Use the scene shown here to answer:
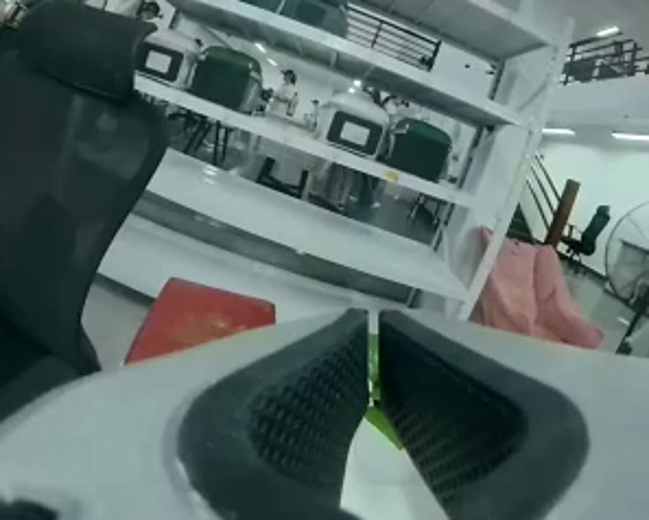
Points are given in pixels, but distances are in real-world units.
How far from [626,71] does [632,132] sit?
983mm

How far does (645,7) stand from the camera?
1.254 meters

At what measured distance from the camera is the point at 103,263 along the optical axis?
1.524m

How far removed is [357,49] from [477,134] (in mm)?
1063

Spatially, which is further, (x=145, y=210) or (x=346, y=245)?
(x=145, y=210)

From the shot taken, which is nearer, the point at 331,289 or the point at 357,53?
the point at 357,53

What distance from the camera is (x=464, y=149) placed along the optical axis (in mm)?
1858

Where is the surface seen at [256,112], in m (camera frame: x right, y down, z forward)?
(-0.343, -0.686, 1.467)

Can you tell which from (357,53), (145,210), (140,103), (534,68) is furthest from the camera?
(145,210)

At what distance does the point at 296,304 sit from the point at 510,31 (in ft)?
5.917

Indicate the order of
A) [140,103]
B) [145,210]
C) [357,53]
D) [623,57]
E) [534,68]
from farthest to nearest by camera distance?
[623,57]
[145,210]
[534,68]
[357,53]
[140,103]

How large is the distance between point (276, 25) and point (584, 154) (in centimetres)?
606.6

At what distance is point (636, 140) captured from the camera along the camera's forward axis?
3.577 m

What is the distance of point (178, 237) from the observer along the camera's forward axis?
6.627 feet

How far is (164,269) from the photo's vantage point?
1.702 meters

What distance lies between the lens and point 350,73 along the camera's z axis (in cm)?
157.7

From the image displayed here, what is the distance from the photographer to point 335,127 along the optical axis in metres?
1.338

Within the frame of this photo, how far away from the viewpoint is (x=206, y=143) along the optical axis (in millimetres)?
3640

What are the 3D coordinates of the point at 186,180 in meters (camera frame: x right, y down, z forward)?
(-0.672, -0.354, 1.535)

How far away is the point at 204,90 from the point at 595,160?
608.0 cm

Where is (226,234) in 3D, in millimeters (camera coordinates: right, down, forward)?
(-614, -140, 2080)

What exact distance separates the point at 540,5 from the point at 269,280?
248.7cm

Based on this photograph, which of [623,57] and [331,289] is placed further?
[623,57]
